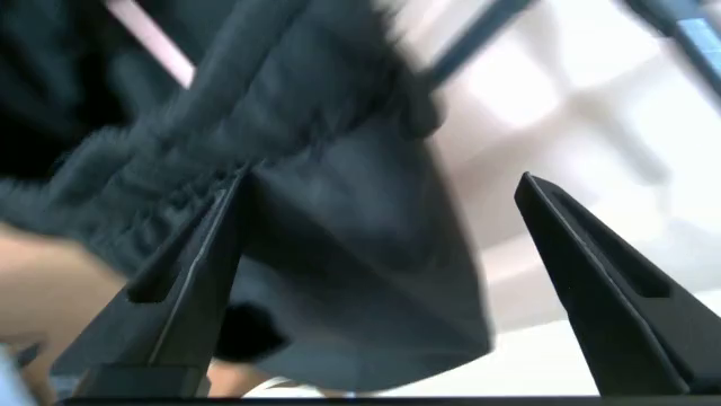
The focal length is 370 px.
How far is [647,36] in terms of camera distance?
0.340 metres
